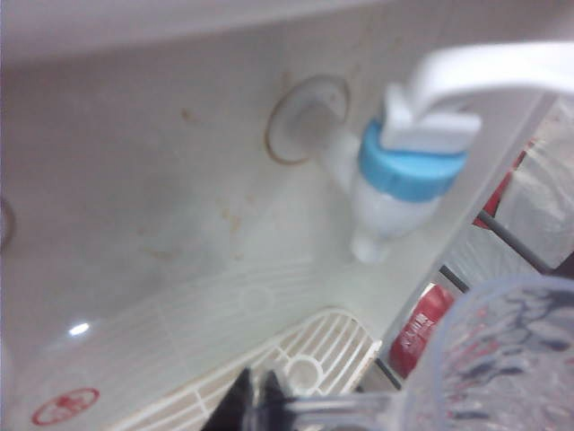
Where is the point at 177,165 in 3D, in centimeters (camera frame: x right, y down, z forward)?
(-3.3, -1.4, 11.4)

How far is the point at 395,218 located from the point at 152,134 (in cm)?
6.4

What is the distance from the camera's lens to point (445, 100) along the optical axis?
0.080m

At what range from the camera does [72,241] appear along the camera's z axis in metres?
0.113

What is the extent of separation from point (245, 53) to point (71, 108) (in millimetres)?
42

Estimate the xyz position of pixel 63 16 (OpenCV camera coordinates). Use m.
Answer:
(-0.043, -0.037, 0.076)

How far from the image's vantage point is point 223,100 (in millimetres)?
108

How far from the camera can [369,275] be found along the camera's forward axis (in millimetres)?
245

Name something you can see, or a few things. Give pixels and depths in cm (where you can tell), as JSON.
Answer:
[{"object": "drip grille", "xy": [314, 358], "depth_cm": 26.0}, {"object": "plastic mug", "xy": [501, 358]}]

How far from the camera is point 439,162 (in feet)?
0.294

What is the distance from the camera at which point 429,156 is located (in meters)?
0.090

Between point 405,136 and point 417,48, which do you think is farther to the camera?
point 417,48

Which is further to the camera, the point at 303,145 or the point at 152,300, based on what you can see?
the point at 152,300

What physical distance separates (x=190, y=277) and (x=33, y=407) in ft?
0.265

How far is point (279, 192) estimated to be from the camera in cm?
15.1

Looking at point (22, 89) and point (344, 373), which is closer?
point (22, 89)

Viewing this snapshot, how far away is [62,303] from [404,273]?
0.163 m

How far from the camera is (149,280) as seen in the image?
0.144 m
